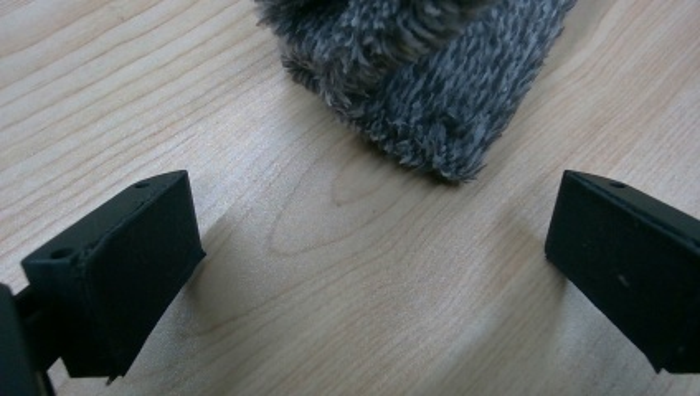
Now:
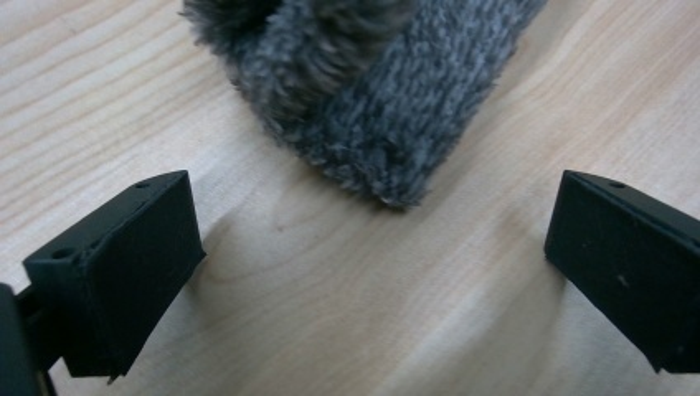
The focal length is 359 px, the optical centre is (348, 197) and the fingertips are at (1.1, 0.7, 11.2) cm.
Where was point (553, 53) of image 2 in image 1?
[591, 37]
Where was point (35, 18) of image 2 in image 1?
[85, 6]
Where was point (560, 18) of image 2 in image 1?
[596, 3]
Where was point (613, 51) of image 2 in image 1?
[649, 35]
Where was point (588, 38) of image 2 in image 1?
[624, 22]
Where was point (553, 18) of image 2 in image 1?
[590, 3]
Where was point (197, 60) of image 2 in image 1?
[245, 45]
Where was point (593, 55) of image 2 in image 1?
[630, 38]
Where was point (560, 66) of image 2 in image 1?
[598, 49]
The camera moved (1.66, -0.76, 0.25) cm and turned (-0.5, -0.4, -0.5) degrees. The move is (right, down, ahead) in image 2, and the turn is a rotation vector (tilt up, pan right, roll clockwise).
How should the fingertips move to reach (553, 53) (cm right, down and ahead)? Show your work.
Same point in image 1: (591, 37)
Lens distortion: small
Corrected for the turn = (591, 37) rotated by (0.5, 0.4, 0.5) degrees = (597, 35)
Disparity in x = 597 - 553 = 44 px
Pixels from centre = 597 - 348 = 249 px
Depth = (focal length · move right - pixels from centre · move ahead) / disparity = (359 · 1.66 - 249 · 0.25) / 44 = (595.94 - 62.25) / 44 = 533.69 / 44 = 12.1 cm
Right of the camera = (x - centre x) · depth / focal length = (553 - 348) · 12.1 / 359 = 6.9 cm
Down from the camera = (y - centre y) · depth / focal length = (53 - 197) · 12.1 / 359 = -4.9 cm
Offset = (right, down, depth) - fingertips = (6.9, -4.9, 12.1) - (1.1, 0.7, 11.2) = (5.8, -5.6, 0.9) cm
Would the fingertips close on that exact spot? no
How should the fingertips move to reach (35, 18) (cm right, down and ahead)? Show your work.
Same point in image 1: (85, 6)
Lens distortion: small
Corrected for the turn = (85, 6) rotated by (0.5, 0.4, 0.5) degrees = (89, 1)
Disparity in x = 89 - 35 = 54 px
Pixels from centre = 89 - 348 = -259 px
Depth = (focal length · move right - pixels from centre · move ahead) / disparity = (359 · 1.66 - (-259) · 0.25) / 54 = (595.94 - (-64.75)) / 54 = 660.69 / 54 = 12.2 cm
Right of the camera = (x - centre x) · depth / focal length = (35 - 348) · 12.2 / 359 = -10.6 cm
Down from the camera = (y - centre y) · depth / focal length = (18 - 197) · 12.2 / 359 = -6.1 cm
Offset = (right, down, depth) - fingertips = (-10.6, -6.1, 12.2) - (1.1, 0.7, 11.2) = (-11.7, -6.8, 1.0) cm
Would the fingertips close on that exact spot? no
